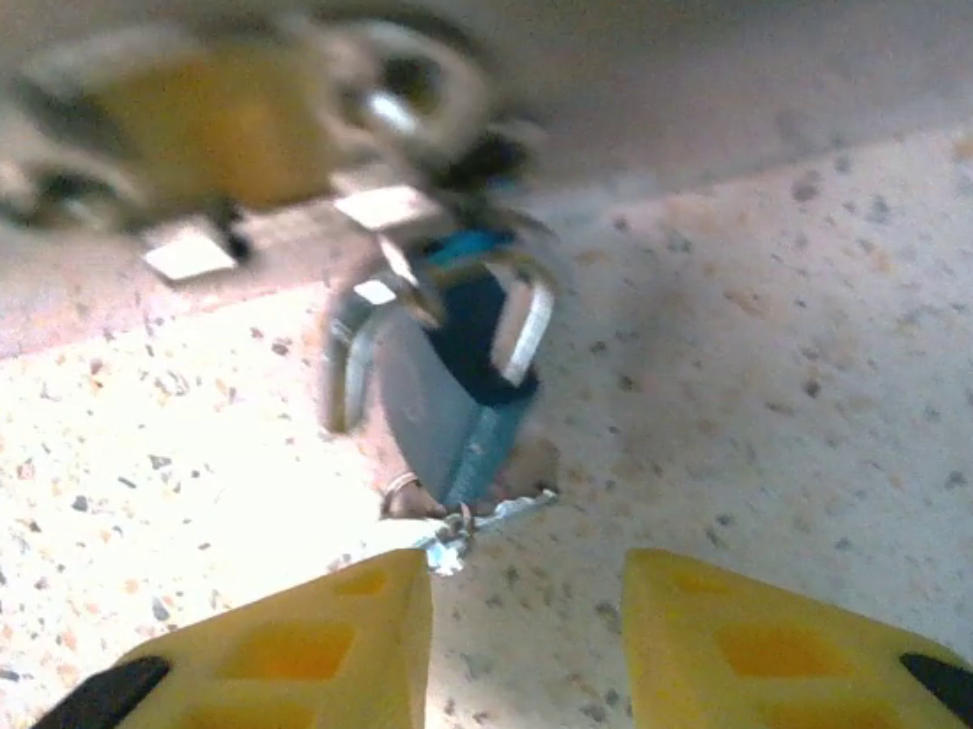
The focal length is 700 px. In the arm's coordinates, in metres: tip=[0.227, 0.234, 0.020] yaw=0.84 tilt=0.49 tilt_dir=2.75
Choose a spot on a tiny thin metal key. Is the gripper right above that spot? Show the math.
Tiny thin metal key: at (515, 506)
Going straight down, the gripper lands at: (541, 557)
Error right in the image ≈ -0.004 m
Error up in the image ≈ 0.007 m
Image right, in the arm's axes = (cos(yaw), sin(yaw)) = (cos(0.84), sin(0.84)) = (0.667, 0.745)
Image up, in the arm's axes = (-sin(yaw), cos(yaw)) = (-0.745, 0.667)
Move = error right · image right + error up · image up = -0.004 · (0.667, 0.745) + 0.007 · (-0.745, 0.667) = (-0.008, 0.002) m
Goal = tip + move = (0.227, 0.234) + (-0.008, 0.002) = (0.219, 0.236) m
Distance to move = √((-0.008)² + 0.002²) = 0.008 m
Lined up (within 0.02 m)? 0.008 < 0.02, so yes
